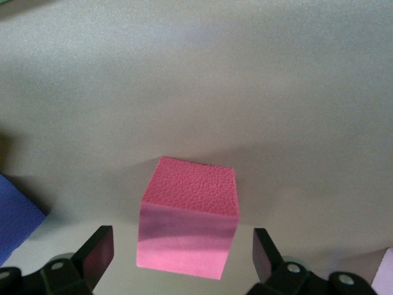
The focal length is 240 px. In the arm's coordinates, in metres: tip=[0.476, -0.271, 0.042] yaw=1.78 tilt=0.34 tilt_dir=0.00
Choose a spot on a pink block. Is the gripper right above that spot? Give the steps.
Pink block: at (189, 219)
Where the gripper would land: (183, 240)
Offset right in the image: about 0.006 m
Offset up in the image: about 0.026 m
Image right, in the arm's axes = (cos(yaw), sin(yaw)) = (cos(1.78), sin(1.78)) = (-0.208, 0.978)
Image up, in the arm's axes = (-sin(yaw), cos(yaw)) = (-0.978, -0.208)
Move = offset right * image right + offset up * image up = 0.006 * (-0.208, 0.978) + 0.026 * (-0.978, -0.208) = (-0.027, 0.000) m
New position = tip + move = (0.476, -0.271) + (-0.027, 0.000) = (0.449, -0.271) m
Distance to move = sqrt((-0.027)^2 + 0.000^2) = 0.027 m
Lined up (within 0.02 m)? 0.027 >= 0.02, so no
